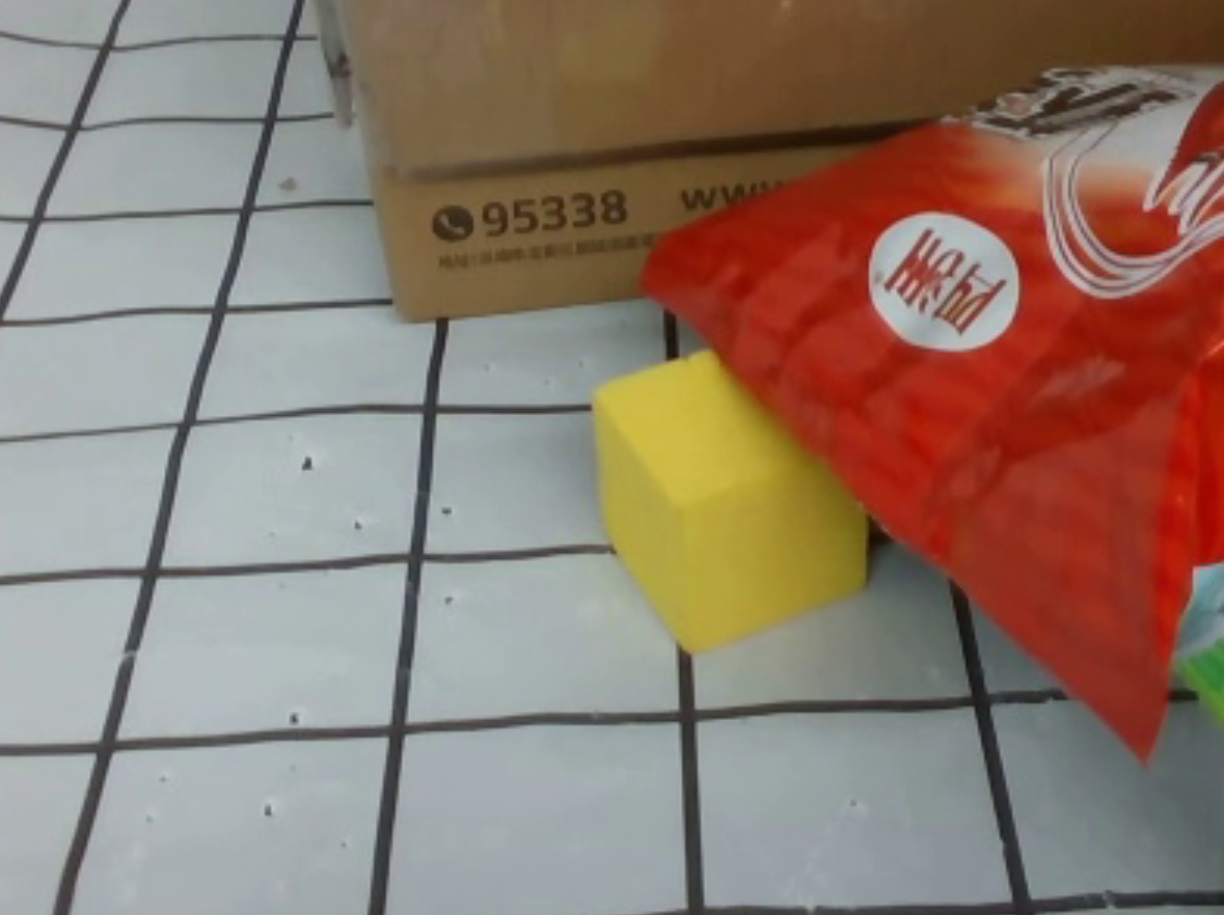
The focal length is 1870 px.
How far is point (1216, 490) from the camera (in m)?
0.226
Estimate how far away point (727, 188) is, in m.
0.370
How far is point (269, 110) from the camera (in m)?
0.458
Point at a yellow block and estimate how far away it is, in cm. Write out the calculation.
Location: (724, 499)
Endpoints: (675, 362), (775, 624)
Size in the image = sqrt((775 - 675)^2 + (624 - 362)^2) = 280 px
Real size: about 4.6 cm
Distance from the camera = focal length * real size / size in the image = 1870 * 4.6 / 280 = 30.7 cm
